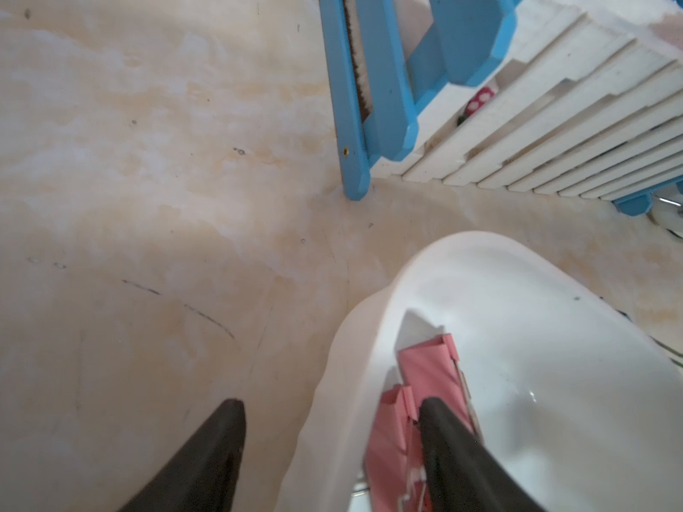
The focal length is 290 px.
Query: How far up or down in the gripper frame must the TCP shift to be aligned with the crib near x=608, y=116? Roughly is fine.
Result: Up by 3 in.
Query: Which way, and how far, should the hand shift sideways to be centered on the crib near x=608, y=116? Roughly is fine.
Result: Right by 6 in.
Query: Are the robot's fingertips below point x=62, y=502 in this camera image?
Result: No.
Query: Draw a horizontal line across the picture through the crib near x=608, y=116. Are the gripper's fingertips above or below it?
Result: Below.
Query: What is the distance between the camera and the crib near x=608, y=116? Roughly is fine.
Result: Around 6 in.
